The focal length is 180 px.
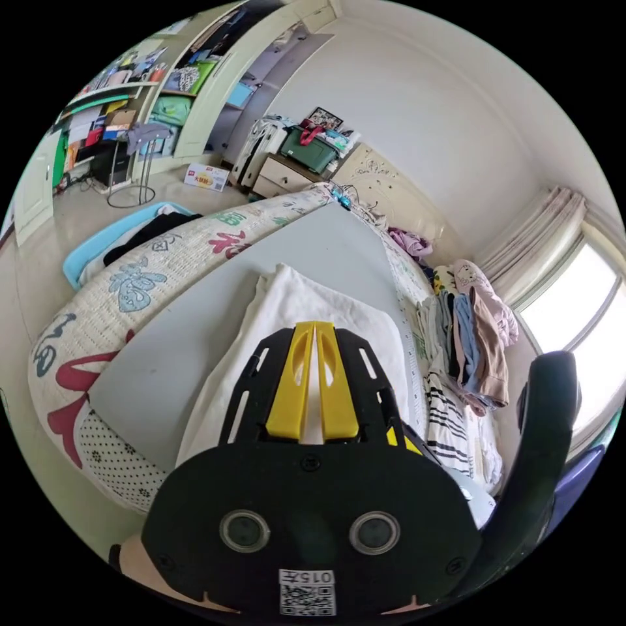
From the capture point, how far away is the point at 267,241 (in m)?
0.379

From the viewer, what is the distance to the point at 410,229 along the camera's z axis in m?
1.815

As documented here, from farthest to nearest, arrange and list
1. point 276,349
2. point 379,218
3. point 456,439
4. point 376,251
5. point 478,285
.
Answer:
point 379,218, point 478,285, point 376,251, point 456,439, point 276,349

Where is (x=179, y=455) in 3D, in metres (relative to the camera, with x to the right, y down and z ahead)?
(-0.118, 0.118, 0.103)

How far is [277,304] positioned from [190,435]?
7.12 inches

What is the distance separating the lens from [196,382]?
0.153 meters

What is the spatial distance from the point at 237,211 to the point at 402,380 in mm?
558

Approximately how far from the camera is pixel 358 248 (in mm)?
745

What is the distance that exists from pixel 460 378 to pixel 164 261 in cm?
77.0

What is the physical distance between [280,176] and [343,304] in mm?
1632

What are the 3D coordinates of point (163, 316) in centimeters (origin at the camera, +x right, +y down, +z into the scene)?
(-17.5, -0.2, 16.7)

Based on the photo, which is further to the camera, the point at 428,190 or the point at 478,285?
the point at 428,190

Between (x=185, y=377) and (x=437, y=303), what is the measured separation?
2.780 ft

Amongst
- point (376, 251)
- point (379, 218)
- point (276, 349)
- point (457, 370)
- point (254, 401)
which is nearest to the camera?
point (254, 401)

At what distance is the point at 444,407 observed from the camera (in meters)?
0.396

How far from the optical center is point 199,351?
17.3cm

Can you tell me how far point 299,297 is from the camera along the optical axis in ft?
0.870

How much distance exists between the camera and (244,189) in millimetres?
1516

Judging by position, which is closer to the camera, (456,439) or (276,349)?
(276,349)

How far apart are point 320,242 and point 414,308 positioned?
503mm

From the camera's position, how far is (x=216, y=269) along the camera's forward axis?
25.4 cm

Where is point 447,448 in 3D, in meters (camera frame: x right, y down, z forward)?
(0.343, 0.338, 0.327)

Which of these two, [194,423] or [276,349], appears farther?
[194,423]
